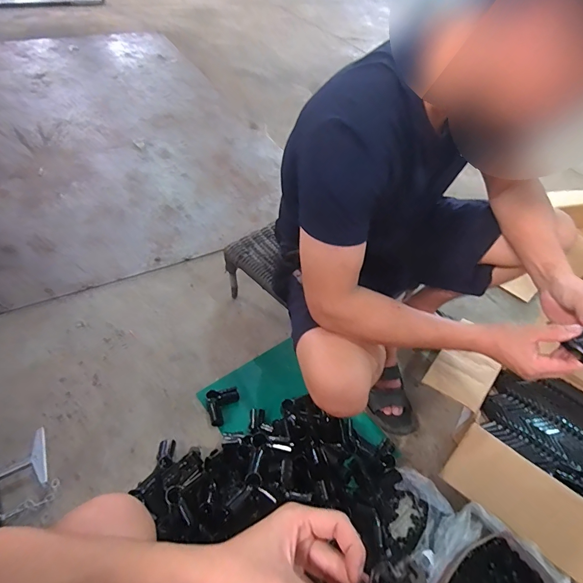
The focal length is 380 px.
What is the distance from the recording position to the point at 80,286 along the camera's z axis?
1113 millimetres

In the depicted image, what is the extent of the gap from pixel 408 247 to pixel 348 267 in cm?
36.3

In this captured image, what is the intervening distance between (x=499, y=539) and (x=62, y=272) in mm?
1273

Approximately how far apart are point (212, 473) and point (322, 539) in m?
0.482

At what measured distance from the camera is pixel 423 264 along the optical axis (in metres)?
0.916

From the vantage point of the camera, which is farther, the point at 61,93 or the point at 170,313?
the point at 61,93

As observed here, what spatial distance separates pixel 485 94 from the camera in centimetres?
51.9

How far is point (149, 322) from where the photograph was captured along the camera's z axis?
108.6cm

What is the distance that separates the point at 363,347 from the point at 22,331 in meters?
0.901

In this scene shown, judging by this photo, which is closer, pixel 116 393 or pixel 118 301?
pixel 116 393

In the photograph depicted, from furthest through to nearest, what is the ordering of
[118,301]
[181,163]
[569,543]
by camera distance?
1. [181,163]
2. [118,301]
3. [569,543]

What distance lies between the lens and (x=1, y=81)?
1906 mm

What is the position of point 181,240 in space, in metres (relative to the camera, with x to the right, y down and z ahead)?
(-0.378, -0.176, 1.292)

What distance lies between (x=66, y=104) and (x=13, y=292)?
138.1 centimetres

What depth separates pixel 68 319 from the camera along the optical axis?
1046 mm

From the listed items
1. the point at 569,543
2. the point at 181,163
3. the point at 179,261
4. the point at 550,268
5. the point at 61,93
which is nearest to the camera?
the point at 550,268

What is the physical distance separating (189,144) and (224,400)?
3.959 feet

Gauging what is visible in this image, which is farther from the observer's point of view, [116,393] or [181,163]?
[181,163]

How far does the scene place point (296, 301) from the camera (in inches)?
30.42

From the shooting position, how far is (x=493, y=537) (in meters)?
0.741

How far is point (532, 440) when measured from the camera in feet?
2.835

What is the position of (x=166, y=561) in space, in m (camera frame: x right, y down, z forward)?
(-0.104, 0.223, 0.319)

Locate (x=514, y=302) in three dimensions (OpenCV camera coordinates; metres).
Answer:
(0.716, 0.031, 1.259)
